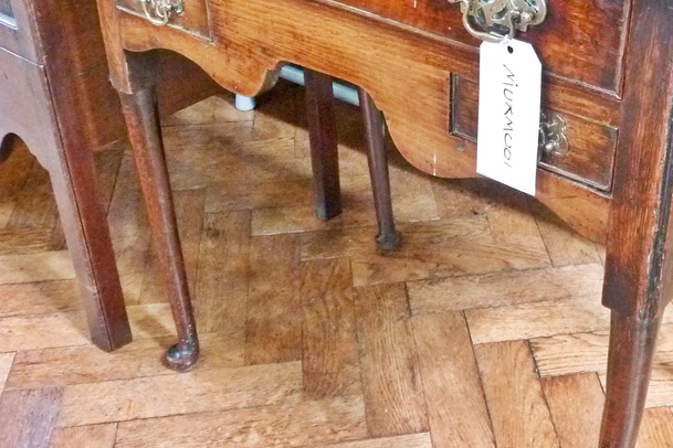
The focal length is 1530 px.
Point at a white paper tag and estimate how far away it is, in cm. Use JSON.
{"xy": [508, 113], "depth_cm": 124.1}
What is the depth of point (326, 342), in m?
1.847
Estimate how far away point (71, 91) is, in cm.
161.7
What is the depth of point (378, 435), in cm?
170.0
